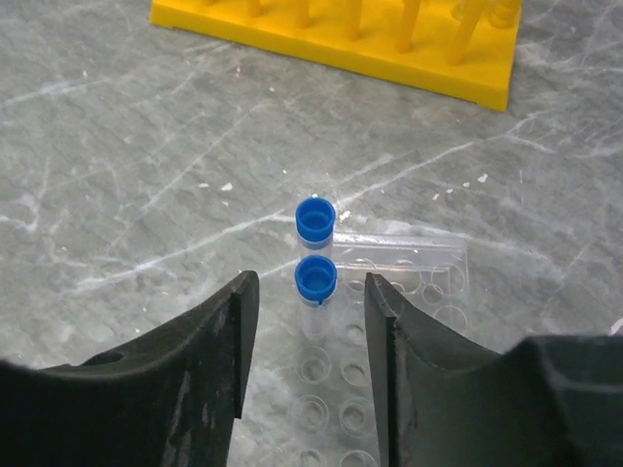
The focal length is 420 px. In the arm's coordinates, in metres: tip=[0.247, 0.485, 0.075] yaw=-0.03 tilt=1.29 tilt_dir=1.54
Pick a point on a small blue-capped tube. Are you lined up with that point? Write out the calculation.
Small blue-capped tube: pixel (315, 216)
Where the gripper would land if it went straight down: (311, 284)
Offset right in the image: about 0.002 m
Offset up in the image: about 0.016 m
Image right, in the arm's axes = (cos(yaw), sin(yaw)) = (cos(-0.03), sin(-0.03)) = (1.000, -0.030)
Image up, in the arm's axes = (-sin(yaw), cos(yaw)) = (0.030, 1.000)
Move = offset right * image right + offset up * image up = 0.002 * (1.000, -0.030) + 0.016 * (0.030, 1.000) = (0.002, 0.016) m
New position = tip + move = (0.247, 0.485) + (0.002, 0.016) = (0.249, 0.501) m
Length of the move = sqrt(0.002^2 + 0.016^2) = 0.016 m
Lined up (within 0.02 m)? 0.016 < 0.02, so yes
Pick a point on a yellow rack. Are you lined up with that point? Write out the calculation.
Yellow rack: pixel (430, 44)
Where the gripper would land if it went straight down: (311, 284)
Offset right in the image: about 0.069 m
Offset up in the image: about 0.167 m
Image right, in the arm's axes = (cos(yaw), sin(yaw)) = (cos(-0.03), sin(-0.03)) = (1.000, -0.030)
Image up, in the arm's axes = (-sin(yaw), cos(yaw)) = (0.030, 1.000)
Move = offset right * image right + offset up * image up = 0.069 * (1.000, -0.030) + 0.167 * (0.030, 1.000) = (0.074, 0.165) m
New position = tip + move = (0.247, 0.485) + (0.074, 0.165) = (0.321, 0.650) m
Length of the move = sqrt(0.074^2 + 0.165^2) = 0.181 m
Lined up (within 0.02 m)? 0.181 >= 0.02, so no
